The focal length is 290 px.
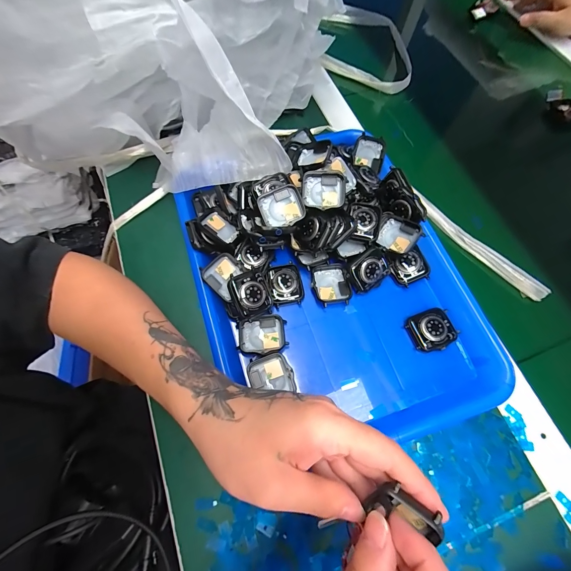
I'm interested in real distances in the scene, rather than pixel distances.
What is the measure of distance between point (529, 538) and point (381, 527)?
18.7 centimetres

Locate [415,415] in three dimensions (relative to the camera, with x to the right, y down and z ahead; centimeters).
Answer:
(11.2, 11.2, 25.0)

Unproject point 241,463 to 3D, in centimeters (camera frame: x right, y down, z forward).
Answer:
(-2.4, 9.8, 16.0)

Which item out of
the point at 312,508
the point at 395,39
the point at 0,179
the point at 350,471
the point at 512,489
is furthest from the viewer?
the point at 0,179

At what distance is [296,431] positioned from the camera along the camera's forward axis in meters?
0.158

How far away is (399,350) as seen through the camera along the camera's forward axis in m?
0.289

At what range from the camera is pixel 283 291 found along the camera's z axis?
29.6 cm

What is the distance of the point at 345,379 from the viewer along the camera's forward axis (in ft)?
0.899

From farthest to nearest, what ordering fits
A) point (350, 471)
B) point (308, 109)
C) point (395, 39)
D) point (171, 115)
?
point (395, 39) > point (308, 109) > point (171, 115) > point (350, 471)

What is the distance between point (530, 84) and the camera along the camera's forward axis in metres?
0.618

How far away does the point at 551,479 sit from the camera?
0.820 ft

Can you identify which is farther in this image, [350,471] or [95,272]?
[95,272]

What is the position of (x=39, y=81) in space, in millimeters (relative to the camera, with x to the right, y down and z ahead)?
(-214, -177, 252)

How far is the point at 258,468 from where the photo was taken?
15.8cm

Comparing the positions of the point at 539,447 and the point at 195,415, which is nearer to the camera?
the point at 195,415

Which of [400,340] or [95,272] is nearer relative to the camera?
[95,272]

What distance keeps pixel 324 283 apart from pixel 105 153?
299mm

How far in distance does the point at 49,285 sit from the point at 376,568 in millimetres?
298

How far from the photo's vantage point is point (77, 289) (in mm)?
250

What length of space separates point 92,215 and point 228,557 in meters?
1.009

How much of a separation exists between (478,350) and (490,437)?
0.251 ft

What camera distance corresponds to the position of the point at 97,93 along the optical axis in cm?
25.6

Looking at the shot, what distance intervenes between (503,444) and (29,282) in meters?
0.429
